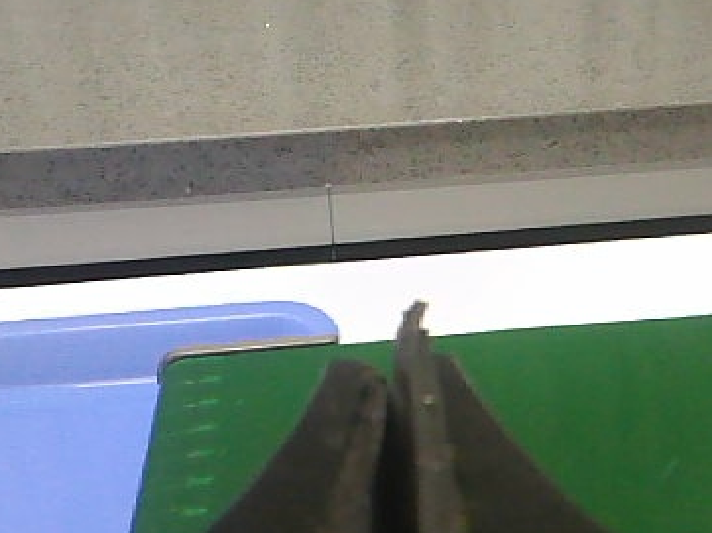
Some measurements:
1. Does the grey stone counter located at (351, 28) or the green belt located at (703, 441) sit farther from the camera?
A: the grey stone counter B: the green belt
A
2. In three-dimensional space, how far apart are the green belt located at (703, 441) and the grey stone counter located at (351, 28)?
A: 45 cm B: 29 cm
A
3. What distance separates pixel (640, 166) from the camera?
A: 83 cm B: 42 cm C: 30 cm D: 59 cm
D
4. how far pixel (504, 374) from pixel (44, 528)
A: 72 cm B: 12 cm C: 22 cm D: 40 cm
C
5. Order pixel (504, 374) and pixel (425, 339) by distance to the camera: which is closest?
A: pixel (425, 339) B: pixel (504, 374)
A
